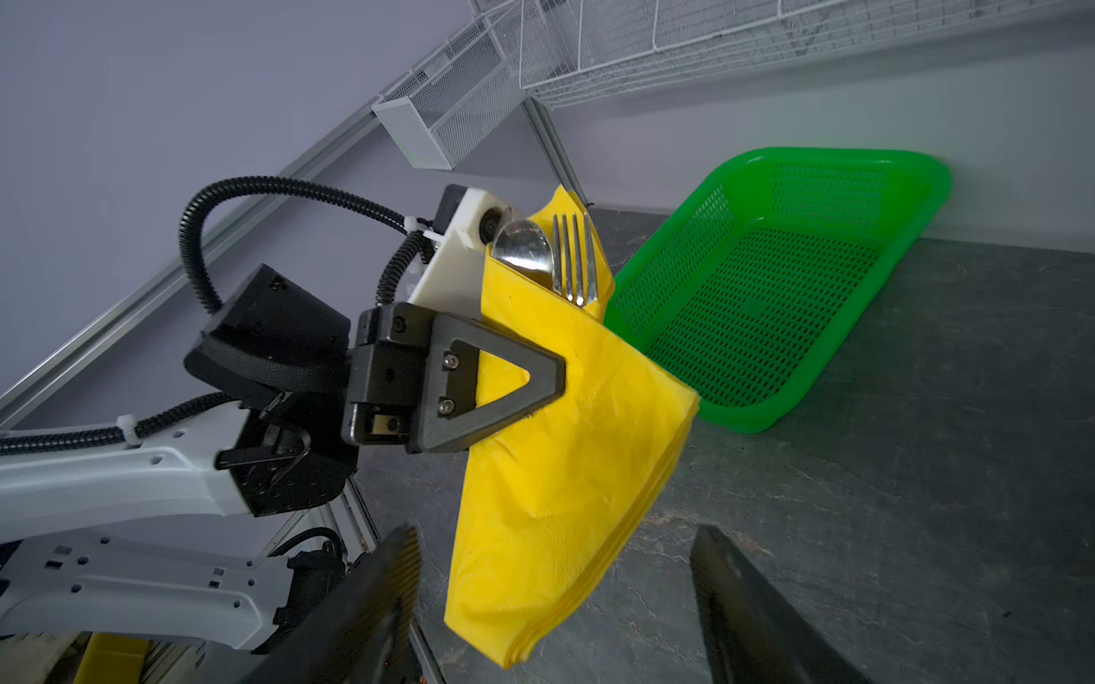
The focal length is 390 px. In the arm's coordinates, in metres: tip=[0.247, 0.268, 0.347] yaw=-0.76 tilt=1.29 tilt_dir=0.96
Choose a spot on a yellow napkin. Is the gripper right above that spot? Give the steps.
Yellow napkin: pixel (562, 473)
Where the gripper would land: (745, 679)
Offset right in the picture ≈ -0.015 m
Offset up in the picture ≈ 0.039 m
Picture right, in the arm's axes = (cos(yaw), sin(yaw)) = (cos(-0.76), sin(-0.76)) = (0.725, -0.689)
Picture up, in the arm's axes = (-sin(yaw), cos(yaw)) = (0.689, 0.725)
Move = offset right × picture right + offset up × picture up = -0.015 × (0.725, -0.689) + 0.039 × (0.689, 0.725) = (0.016, 0.039) m
Goal = tip + move = (0.247, 0.268) + (0.016, 0.039) = (0.263, 0.307) m
Length of the move = √(0.016² + 0.039²) = 0.042 m
Lined up (within 0.02 m)? 0.042 ≥ 0.02, so no
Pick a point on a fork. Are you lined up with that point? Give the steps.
Fork: pixel (579, 263)
Where the gripper would land: (745, 679)
Offset right in the picture ≈ 0.013 m (measured in the arm's xy plane; from this camera angle, the point appears left of the landing spot)
Offset up in the picture ≈ 0.111 m
Picture right, in the arm's axes = (cos(yaw), sin(yaw)) = (cos(-0.76), sin(-0.76)) = (0.725, -0.689)
Picture up, in the arm's axes = (-sin(yaw), cos(yaw)) = (0.689, 0.725)
Move = offset right × picture right + offset up × picture up = 0.013 × (0.725, -0.689) + 0.111 × (0.689, 0.725) = (0.086, 0.072) m
Goal = tip + move = (0.247, 0.268) + (0.086, 0.072) = (0.333, 0.340) m
Length of the move = √(0.086² + 0.072²) = 0.112 m
Lined up (within 0.02 m)? 0.112 ≥ 0.02, so no
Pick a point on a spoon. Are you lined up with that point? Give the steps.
Spoon: pixel (523, 248)
Where the gripper would land: (745, 679)
Offset right in the picture ≈ -0.012 m
Offset up in the picture ≈ 0.129 m
Picture right, in the arm's axes = (cos(yaw), sin(yaw)) = (cos(-0.76), sin(-0.76)) = (0.725, -0.689)
Picture up, in the arm's axes = (-sin(yaw), cos(yaw)) = (0.689, 0.725)
Move = offset right × picture right + offset up × picture up = -0.012 × (0.725, -0.689) + 0.129 × (0.689, 0.725) = (0.080, 0.102) m
Goal = tip + move = (0.247, 0.268) + (0.080, 0.102) = (0.327, 0.370) m
Length of the move = √(0.080² + 0.102²) = 0.130 m
Lined up (within 0.02 m)? 0.130 ≥ 0.02, so no
